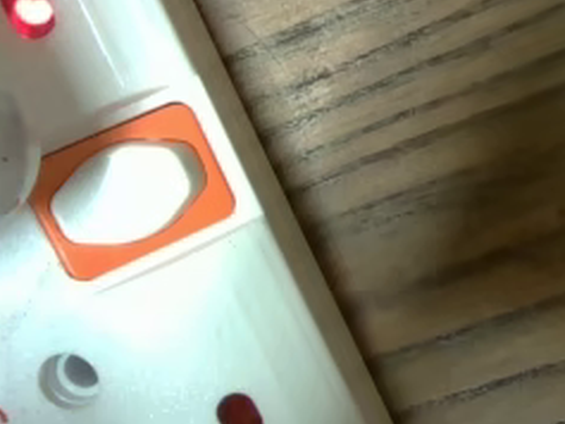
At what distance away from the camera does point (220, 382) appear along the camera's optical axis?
100 millimetres

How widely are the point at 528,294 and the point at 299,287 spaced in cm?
3.8

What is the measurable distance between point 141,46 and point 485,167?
5.1 cm

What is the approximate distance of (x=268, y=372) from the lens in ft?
0.33

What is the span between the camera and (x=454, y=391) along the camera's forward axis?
120 millimetres

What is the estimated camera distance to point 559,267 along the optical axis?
0.374ft

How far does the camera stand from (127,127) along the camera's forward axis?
98 millimetres

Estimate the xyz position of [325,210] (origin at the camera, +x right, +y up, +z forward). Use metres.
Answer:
(0.007, 0.000, 0.118)

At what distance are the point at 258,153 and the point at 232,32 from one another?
1.9 cm

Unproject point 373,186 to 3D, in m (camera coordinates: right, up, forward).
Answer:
(0.014, 0.004, 0.117)

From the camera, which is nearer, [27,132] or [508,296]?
[27,132]

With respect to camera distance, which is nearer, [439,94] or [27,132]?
[27,132]

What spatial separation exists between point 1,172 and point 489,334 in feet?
0.24

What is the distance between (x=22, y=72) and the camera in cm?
9.5

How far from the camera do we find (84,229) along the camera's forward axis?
9.8 centimetres

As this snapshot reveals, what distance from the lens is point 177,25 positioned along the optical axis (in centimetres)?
10.1

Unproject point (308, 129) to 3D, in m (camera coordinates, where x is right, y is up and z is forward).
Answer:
(0.004, 0.012, 0.117)

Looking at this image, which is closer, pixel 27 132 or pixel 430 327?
pixel 27 132

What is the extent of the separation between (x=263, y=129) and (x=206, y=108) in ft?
0.06

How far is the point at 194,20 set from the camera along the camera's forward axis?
0.362 feet
